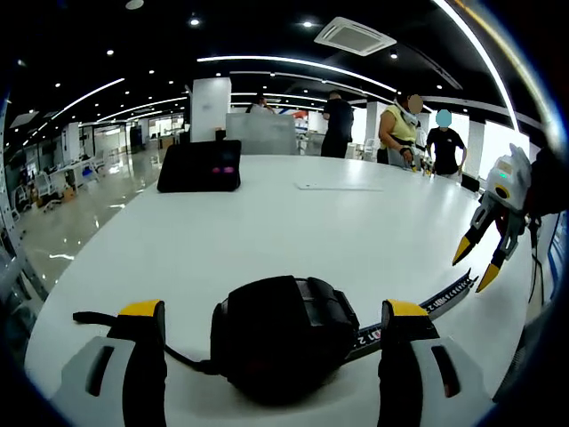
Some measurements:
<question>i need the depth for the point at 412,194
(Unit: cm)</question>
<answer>Around 57.1 cm.</answer>
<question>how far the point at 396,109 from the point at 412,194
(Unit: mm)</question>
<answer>Around 1097 mm.</answer>
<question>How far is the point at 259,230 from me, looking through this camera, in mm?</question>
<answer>Around 299 mm.</answer>
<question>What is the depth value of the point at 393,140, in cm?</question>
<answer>Around 121.0 cm.</answer>
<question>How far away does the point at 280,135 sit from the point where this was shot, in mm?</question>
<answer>Around 1134 mm.</answer>
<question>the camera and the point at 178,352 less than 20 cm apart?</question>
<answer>Yes.</answer>
